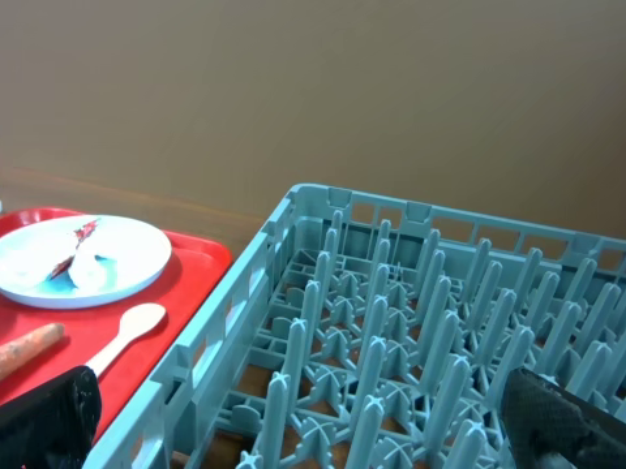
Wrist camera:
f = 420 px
Relative to the jaws, the side-to-side position of the spoon at (123,331) is 15.9 centimetres to the left.
Counting only the direction the gripper points, the carrot at (5,358) is ahead of the jaw tips by 16.9 centimetres.
Measured sideways from the fingers, the position of the carrot at (5,358) is 21.9 centimetres to the left.
Along where the gripper points, the separation between its tips and the spoon at (123,331) is 23.0 centimetres.
